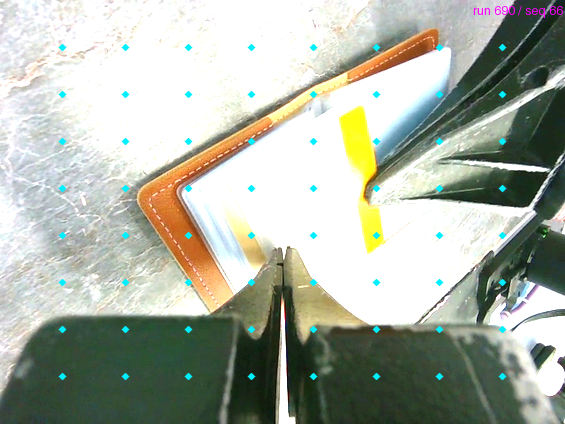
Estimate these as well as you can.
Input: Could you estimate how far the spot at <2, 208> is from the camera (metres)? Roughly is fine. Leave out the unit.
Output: 0.10
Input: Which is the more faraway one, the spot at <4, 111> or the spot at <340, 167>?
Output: spot at <340, 167>
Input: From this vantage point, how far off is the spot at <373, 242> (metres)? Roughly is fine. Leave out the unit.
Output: 0.18
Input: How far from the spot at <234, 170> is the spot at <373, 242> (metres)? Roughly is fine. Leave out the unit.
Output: 0.09
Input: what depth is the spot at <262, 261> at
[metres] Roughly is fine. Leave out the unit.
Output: 0.15
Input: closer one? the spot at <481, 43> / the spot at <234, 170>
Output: spot at <234, 170>
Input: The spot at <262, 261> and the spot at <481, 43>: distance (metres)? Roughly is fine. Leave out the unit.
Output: 0.20
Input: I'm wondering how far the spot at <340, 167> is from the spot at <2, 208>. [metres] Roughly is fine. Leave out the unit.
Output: 0.12
